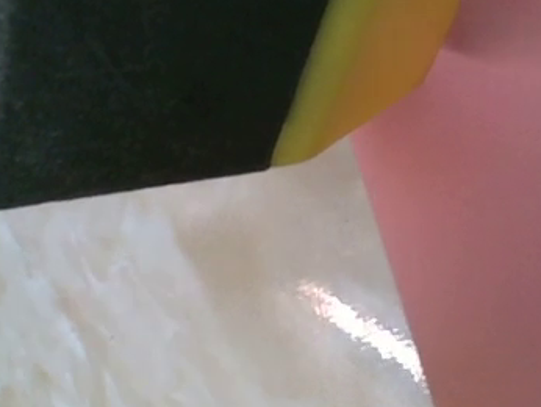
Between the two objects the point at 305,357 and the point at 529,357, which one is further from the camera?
the point at 305,357

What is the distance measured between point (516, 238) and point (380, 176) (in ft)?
0.088

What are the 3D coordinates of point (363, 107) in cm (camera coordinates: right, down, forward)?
(1.1, -1.2, 7.7)

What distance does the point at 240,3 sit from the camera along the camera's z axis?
56 millimetres

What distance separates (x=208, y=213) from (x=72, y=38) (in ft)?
0.308

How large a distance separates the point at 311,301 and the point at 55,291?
0.096 m

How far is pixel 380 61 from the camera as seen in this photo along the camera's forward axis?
74 millimetres

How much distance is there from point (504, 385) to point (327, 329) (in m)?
0.036

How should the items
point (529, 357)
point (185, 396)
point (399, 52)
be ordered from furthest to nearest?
point (185, 396)
point (529, 357)
point (399, 52)

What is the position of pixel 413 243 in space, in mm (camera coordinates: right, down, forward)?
(26, 7, 111)

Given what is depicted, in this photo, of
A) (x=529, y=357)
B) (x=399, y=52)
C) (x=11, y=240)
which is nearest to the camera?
(x=399, y=52)

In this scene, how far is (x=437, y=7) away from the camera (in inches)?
3.24

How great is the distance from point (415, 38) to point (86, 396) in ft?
0.476

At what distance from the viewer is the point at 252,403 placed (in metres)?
0.137

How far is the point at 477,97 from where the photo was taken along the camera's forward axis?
4.04 inches

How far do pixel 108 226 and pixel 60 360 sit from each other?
5.1 cm

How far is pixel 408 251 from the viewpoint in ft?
0.366

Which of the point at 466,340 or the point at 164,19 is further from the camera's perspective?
the point at 466,340

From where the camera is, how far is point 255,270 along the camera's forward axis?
5.31 inches

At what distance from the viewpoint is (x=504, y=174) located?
10.0 centimetres

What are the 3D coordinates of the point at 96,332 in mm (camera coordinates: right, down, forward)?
(-50, 37, 173)

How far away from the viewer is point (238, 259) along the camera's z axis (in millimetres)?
138

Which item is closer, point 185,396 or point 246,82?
point 246,82
